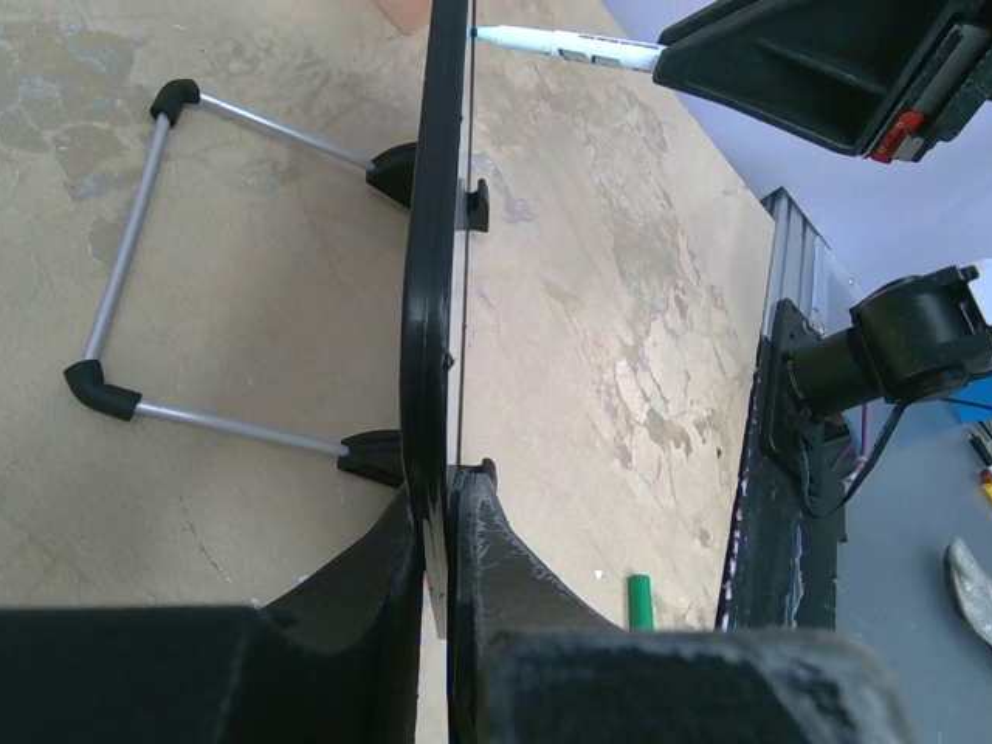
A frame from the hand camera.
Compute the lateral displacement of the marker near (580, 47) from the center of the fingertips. right by 4.3 cm
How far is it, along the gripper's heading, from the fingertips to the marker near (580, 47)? 18.0 cm
